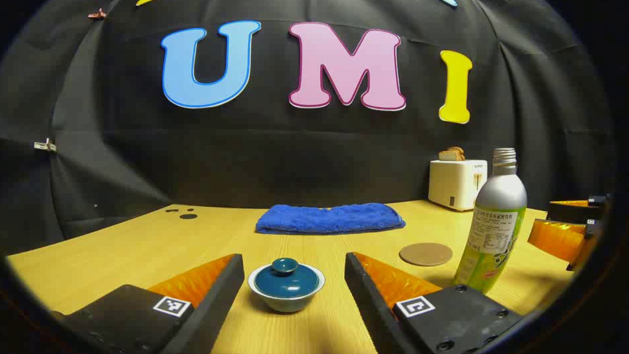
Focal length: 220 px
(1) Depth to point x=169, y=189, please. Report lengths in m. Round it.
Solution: I'd estimate 0.63 m.
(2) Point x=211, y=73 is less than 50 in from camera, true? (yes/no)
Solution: yes
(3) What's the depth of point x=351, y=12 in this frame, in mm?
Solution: I'd estimate 533 mm.
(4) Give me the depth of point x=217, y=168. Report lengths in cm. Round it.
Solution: Approximately 63 cm.
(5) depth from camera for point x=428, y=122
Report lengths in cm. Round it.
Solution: 66 cm, roughly.
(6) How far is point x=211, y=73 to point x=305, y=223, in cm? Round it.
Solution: About 55 cm.
